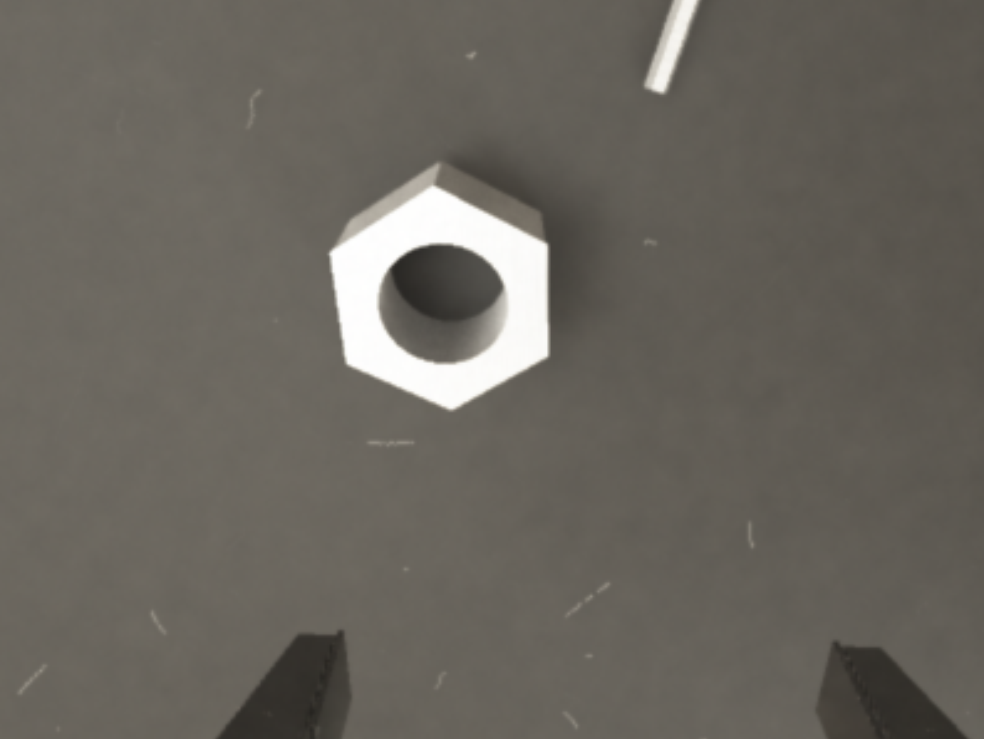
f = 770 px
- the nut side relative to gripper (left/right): Left.
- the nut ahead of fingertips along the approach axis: 5 centimeters.
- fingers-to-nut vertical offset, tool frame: 3 centimeters up.
